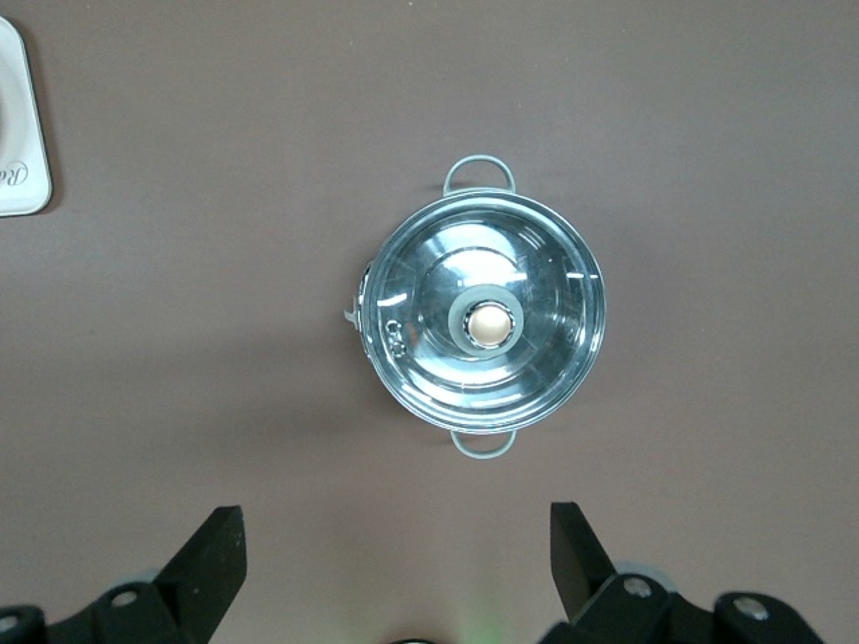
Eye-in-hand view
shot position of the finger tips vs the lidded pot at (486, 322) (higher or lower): Lower.
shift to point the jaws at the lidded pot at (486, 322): 6 cm to the right, then 3 cm up.
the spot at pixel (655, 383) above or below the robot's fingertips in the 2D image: Above.
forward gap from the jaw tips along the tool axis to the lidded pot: 30 cm.
